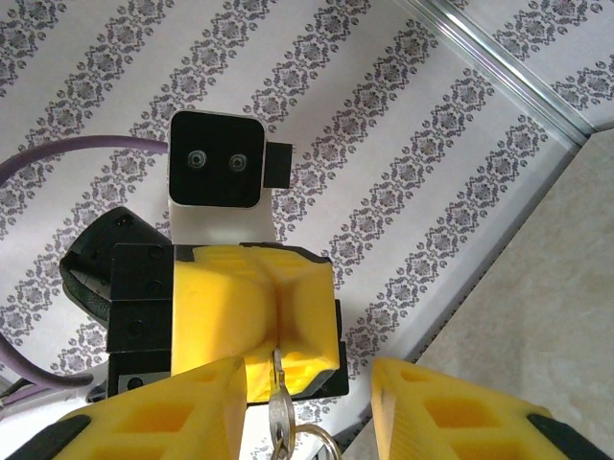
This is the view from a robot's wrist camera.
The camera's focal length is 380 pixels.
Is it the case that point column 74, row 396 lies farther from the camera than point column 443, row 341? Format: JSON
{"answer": false}
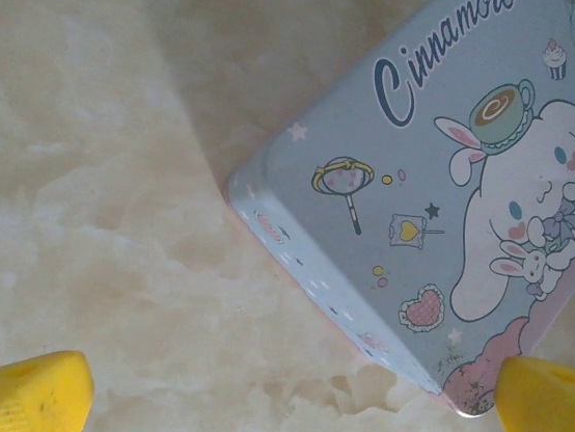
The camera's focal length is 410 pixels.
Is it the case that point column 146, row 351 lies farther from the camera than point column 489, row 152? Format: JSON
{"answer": true}
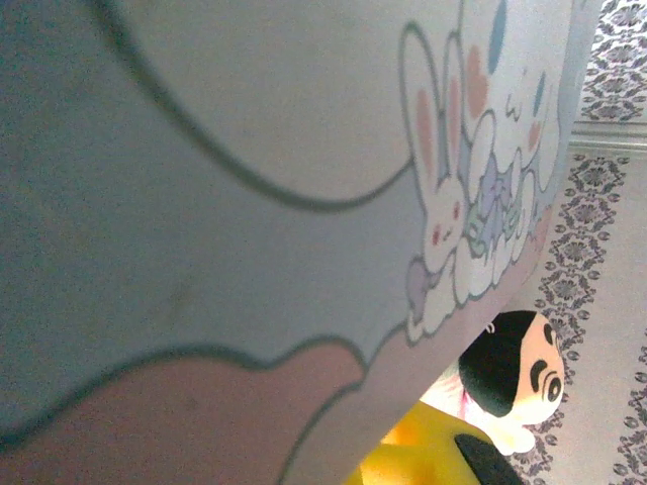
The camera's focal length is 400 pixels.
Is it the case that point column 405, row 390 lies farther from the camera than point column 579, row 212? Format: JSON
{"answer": false}
